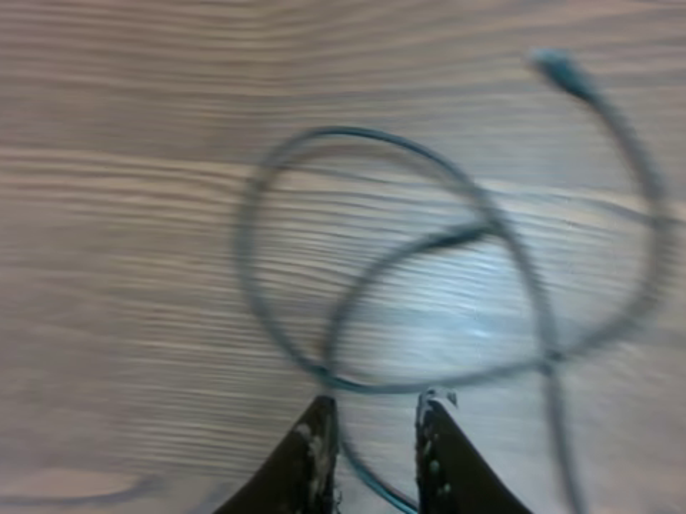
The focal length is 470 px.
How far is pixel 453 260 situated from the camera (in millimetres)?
243

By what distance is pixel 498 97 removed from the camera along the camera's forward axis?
0.842 feet

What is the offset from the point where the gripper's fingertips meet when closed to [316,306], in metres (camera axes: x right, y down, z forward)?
(-0.021, -0.008, 0.149)

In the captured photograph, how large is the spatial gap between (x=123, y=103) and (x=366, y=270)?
6.51 inches

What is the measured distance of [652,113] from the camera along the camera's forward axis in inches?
9.83

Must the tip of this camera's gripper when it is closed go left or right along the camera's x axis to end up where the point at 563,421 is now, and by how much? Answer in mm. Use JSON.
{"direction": "right", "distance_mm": 105}

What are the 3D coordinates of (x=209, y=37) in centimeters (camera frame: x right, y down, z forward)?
(-7.6, -12.6, 27.3)

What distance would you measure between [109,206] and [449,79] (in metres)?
0.200

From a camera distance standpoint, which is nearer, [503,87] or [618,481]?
[618,481]

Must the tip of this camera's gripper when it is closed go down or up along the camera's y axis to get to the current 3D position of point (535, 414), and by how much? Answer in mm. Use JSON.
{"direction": "down", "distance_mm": 47}

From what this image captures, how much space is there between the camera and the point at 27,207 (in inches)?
10.35

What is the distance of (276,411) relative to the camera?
0.237 meters

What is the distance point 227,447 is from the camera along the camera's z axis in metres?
0.236

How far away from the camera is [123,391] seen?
24.3 cm

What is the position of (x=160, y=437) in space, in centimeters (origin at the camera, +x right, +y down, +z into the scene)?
(-9.0, 9.0, 23.9)

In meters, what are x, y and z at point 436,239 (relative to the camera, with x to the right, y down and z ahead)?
(0.050, -0.010, 0.246)

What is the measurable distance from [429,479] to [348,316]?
0.170 m

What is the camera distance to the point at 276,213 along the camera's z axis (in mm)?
254

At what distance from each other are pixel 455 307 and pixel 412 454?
0.077m

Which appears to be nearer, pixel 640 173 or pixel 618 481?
pixel 618 481

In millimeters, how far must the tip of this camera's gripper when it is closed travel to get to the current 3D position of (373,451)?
150

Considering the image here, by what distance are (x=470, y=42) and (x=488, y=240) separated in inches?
4.64

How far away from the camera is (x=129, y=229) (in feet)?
0.844

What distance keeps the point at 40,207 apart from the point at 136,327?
0.085 m
